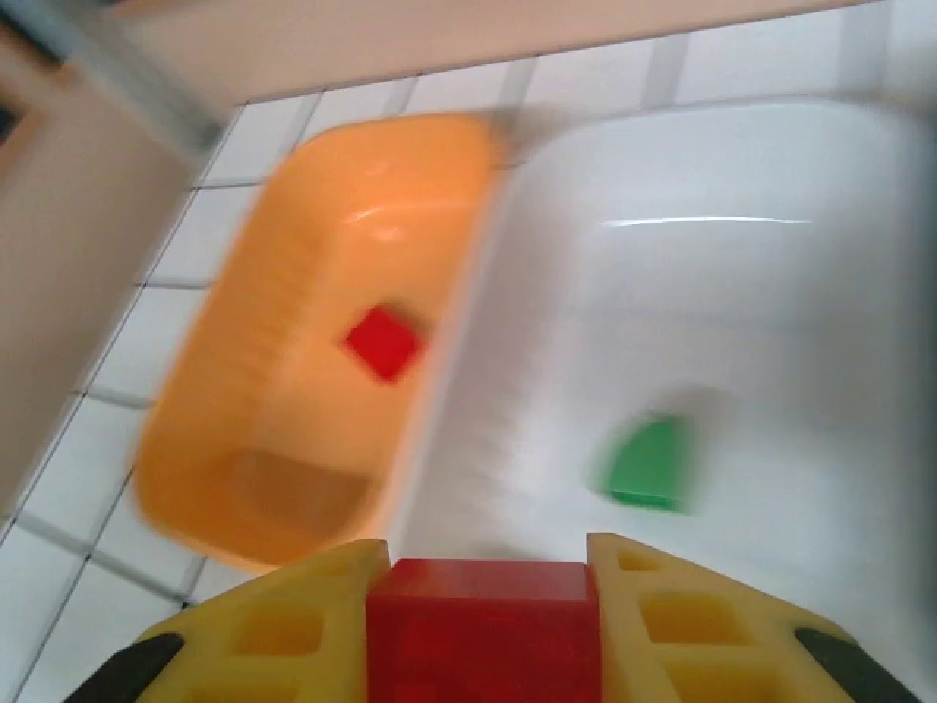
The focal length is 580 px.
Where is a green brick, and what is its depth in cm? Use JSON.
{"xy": [652, 462], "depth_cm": 21.5}
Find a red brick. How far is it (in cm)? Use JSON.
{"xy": [483, 645], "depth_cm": 6.6}
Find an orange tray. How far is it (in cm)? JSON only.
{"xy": [293, 293], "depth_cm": 36.7}
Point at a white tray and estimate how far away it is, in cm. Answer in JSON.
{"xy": [820, 293], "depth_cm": 24.5}
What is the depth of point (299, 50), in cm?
46.5
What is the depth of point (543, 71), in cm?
38.5
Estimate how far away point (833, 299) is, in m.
0.241
